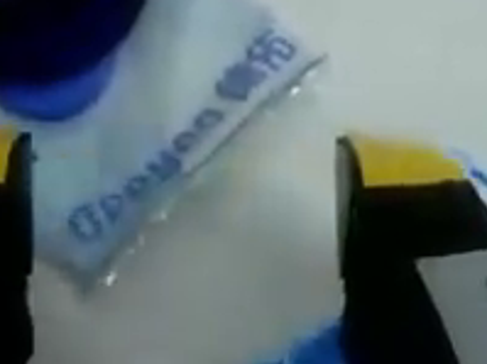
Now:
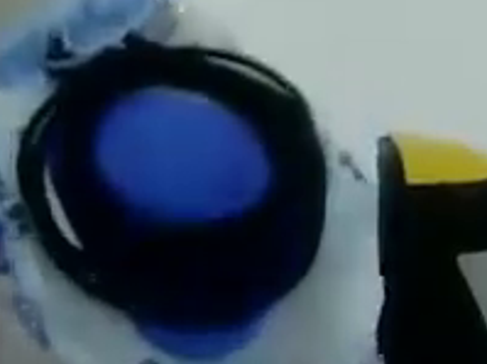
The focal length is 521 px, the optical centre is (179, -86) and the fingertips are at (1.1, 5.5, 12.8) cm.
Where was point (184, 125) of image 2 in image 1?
out of view
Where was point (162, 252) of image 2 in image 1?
[5, 17]
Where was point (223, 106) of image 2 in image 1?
out of view
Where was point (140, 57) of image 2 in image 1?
out of view
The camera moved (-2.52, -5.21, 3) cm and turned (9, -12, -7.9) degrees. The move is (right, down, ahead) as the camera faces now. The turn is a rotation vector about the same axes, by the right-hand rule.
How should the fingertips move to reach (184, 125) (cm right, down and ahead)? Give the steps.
Match in image 1: out of view, so can't triangulate
Depth ≈ 18.4 cm
Right of the camera ≈ 0.2 cm
Down from the camera ≈ 7.9 cm
From the fingertips = (right, down, depth) - fingertips = (0.2, 7.9, 18.4) - (1.1, 5.5, 12.8) = (-0.9, 2.4, 5.6) cm
Between the fingers? no
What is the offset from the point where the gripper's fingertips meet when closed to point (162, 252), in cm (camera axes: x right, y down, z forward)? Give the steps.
Match in image 1: (5, 17)
Lens distortion: too large to triangulate
Depth ≈ 14.1 cm
Right of the camera ≈ -0.5 cm
Down from the camera ≈ 10.8 cm
From the fingertips = (right, down, depth) - fingertips = (-0.5, 10.8, 14.1) - (1.1, 5.5, 12.8) = (-1.6, 5.3, 1.3) cm
Between the fingers? no
